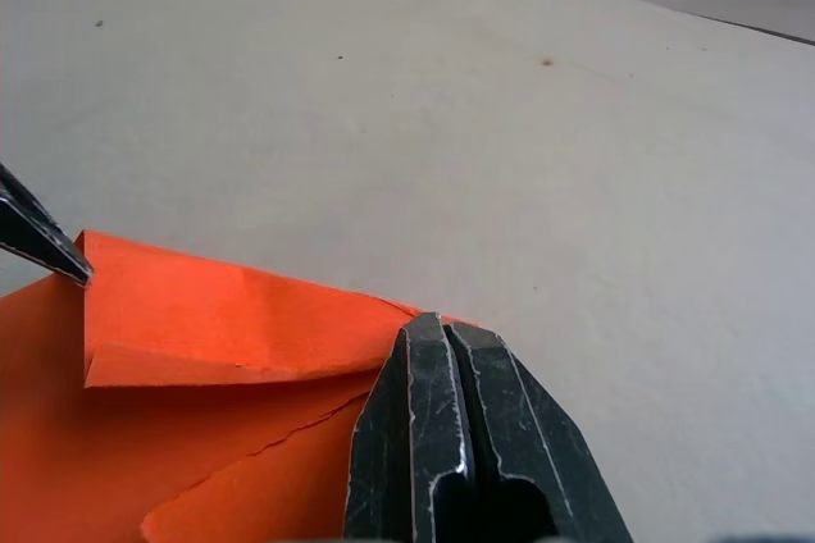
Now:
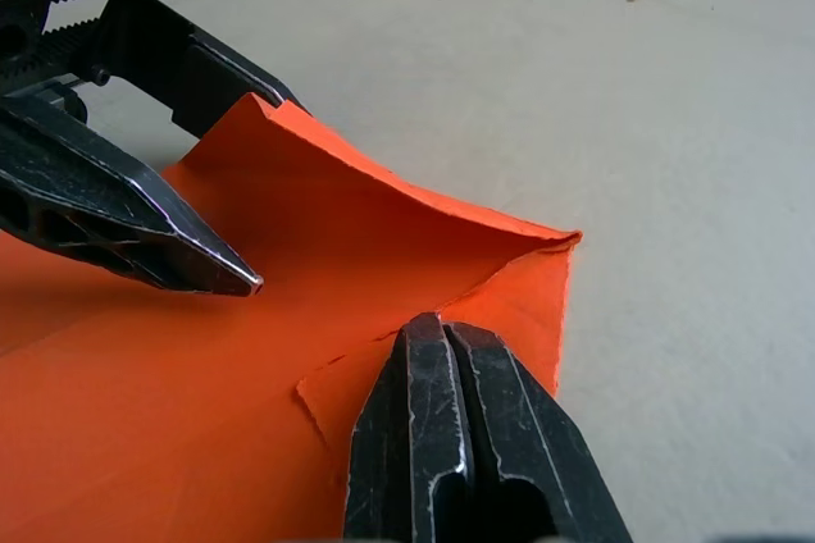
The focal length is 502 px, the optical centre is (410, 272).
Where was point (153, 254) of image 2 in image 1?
moved
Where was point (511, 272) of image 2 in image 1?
hidden
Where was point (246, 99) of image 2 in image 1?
moved
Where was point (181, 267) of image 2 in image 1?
moved
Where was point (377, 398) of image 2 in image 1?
on the gripper
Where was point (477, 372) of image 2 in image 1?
on the gripper
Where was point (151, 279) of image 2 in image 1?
moved
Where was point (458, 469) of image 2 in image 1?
on the gripper
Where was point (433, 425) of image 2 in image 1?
on the gripper
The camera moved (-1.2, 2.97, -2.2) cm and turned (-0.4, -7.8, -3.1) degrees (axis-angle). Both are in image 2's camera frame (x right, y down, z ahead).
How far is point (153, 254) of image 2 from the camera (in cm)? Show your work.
Match in image 1: it moved, so can't triangulate
Depth by eye: about 10.4 cm
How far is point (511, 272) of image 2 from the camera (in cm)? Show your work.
Match in image 1: hidden, so can't triangulate
Depth by eye: about 11.5 cm
